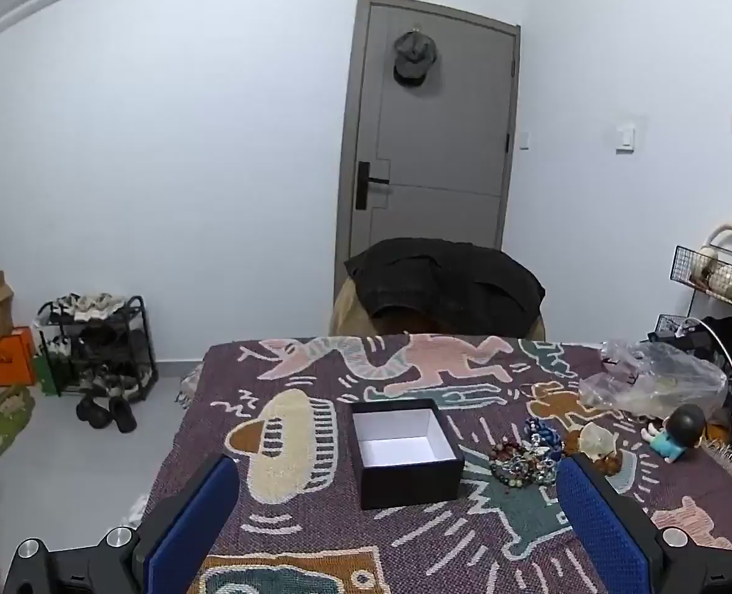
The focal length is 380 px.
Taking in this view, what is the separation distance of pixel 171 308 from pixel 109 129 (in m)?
1.026

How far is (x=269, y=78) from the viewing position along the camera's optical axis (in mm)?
1570

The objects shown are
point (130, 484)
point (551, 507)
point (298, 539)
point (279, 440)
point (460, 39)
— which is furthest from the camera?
point (460, 39)

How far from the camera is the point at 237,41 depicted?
4.842 ft

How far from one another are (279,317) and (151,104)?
132.5 cm

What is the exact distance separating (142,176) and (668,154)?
7.122ft

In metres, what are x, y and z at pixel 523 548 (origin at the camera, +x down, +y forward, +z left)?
(0.239, 0.284, -0.149)

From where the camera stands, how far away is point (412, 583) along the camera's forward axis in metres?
0.254

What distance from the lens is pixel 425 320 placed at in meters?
0.912

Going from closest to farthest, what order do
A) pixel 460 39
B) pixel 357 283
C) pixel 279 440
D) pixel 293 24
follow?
pixel 279 440 < pixel 357 283 < pixel 293 24 < pixel 460 39

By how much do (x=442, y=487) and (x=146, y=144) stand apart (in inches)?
76.31

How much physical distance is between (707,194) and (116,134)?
2.398m

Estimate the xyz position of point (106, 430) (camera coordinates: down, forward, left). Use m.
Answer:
(0.581, 1.421, 1.252)

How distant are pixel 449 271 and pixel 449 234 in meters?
1.103

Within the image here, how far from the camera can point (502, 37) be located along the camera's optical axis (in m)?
1.626

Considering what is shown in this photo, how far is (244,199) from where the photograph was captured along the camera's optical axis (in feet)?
5.689

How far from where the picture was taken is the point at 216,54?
4.854 ft

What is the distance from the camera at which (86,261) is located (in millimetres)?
1648

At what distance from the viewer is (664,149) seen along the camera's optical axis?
2.853 feet

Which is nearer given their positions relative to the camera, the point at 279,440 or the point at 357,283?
the point at 279,440

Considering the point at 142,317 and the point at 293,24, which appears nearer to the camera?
the point at 293,24

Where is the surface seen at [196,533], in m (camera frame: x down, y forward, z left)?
(0.057, 0.075, 0.044)

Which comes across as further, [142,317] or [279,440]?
[142,317]
